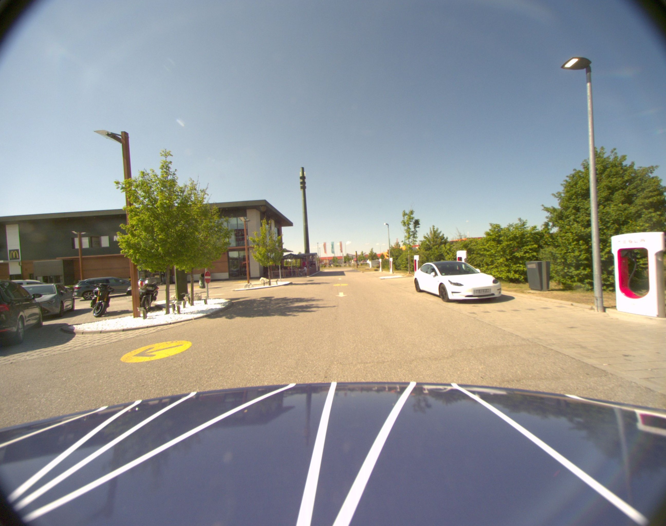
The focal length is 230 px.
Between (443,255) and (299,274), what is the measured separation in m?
16.8

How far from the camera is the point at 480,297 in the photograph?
7641 mm

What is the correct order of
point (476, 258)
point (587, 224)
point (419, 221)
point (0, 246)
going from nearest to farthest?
point (587, 224), point (476, 258), point (419, 221), point (0, 246)

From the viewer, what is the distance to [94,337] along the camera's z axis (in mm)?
5967

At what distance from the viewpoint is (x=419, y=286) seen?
1088 centimetres

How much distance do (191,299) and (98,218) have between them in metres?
30.9

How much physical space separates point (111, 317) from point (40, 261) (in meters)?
35.2

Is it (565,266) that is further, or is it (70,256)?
(70,256)

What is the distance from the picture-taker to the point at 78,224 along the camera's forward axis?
29326 mm

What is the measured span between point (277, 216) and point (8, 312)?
1187 inches

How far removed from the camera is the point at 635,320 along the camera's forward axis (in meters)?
4.85

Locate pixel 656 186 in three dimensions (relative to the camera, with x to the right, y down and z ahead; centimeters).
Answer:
(1225, -300, 889)

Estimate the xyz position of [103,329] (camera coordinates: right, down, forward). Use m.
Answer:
(-6.59, 1.84, 6.69)

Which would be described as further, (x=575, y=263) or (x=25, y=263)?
(x=25, y=263)

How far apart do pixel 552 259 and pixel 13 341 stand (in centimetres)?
1657

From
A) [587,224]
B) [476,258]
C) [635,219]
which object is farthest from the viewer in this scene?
[476,258]

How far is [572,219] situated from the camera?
33.3 feet

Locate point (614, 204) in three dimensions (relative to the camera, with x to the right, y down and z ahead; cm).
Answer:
(1098, -240, 915)

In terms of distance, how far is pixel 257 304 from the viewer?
1001cm

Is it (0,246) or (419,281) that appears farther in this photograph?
(0,246)

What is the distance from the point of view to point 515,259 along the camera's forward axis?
1133 centimetres

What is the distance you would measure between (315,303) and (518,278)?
9489 millimetres

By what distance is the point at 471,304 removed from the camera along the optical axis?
27.4 feet
